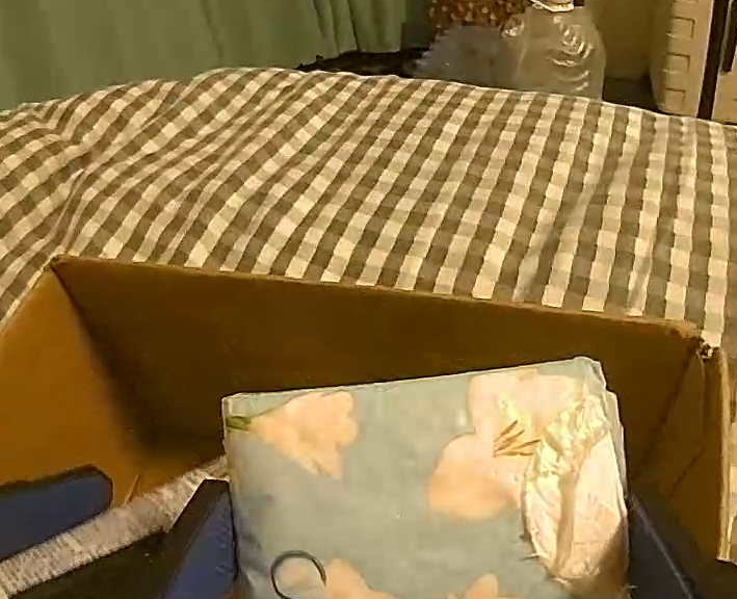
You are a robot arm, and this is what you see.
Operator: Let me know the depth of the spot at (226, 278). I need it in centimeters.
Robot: About 19 centimeters
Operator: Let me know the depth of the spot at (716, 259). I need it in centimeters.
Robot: About 27 centimeters
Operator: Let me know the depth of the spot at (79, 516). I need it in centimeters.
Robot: About 17 centimeters
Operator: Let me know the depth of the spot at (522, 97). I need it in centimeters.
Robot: About 42 centimeters
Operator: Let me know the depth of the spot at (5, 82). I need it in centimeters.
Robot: About 90 centimeters
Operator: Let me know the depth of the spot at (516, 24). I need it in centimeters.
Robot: About 137 centimeters
